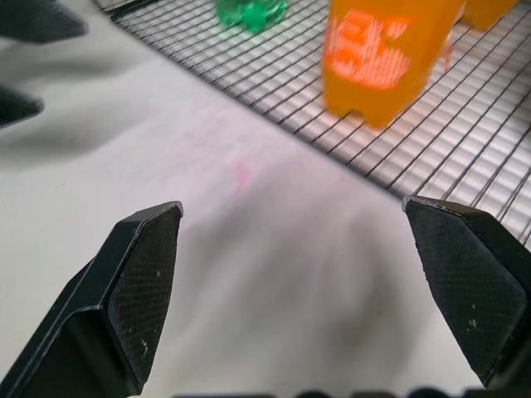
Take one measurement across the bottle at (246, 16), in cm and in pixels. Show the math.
Actual size: about 5.7 cm
Opposite edges: (219, 16), (283, 16)
Size in the image = 283 - 219 = 64 px
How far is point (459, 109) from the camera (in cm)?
21.4
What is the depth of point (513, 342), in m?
0.060
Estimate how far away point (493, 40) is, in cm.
26.6
